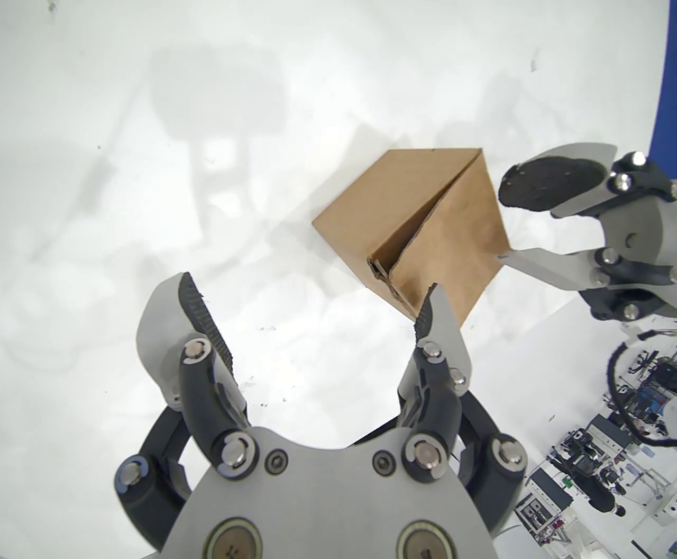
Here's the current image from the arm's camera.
measured depth of the box @ (423, 212)	12 centimetres
measured depth of the spot at (227, 232)	17 centimetres
measured depth of the spot at (138, 377)	19 centimetres
measured depth of the spot at (130, 401)	19 centimetres
measured depth of the spot at (554, 98)	22 centimetres
measured depth of the spot at (207, 111)	14 centimetres
